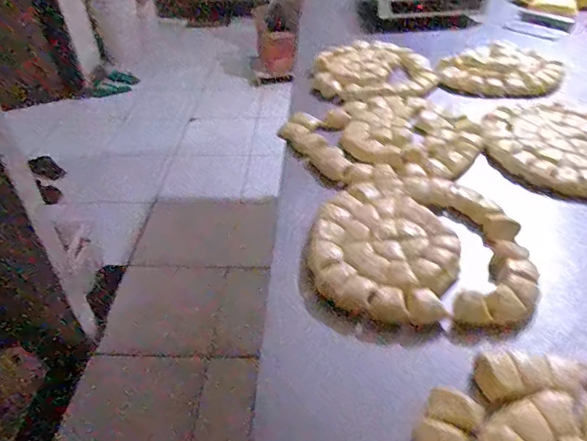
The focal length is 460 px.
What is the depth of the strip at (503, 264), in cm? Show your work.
Edge pixels: (450, 181), (505, 326)
Real size ≈ 21.8 cm
Size in the image = √((505 − 450)² + (326 − 181)²) = 155 px
Depth = focal length × real size ÷ size in the image = 460 × 21.8 ÷ 155 = 64.7 cm
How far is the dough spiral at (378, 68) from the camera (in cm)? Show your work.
Edge pixels: (310, 74), (431, 66)
Real size ≈ 28.3 cm
Size in the image = √((431 − 310)² + (74 − 66)²) = 121 px
Depth = focal length × real size ÷ size in the image = 460 × 28.3 ÷ 121 = 107.6 cm
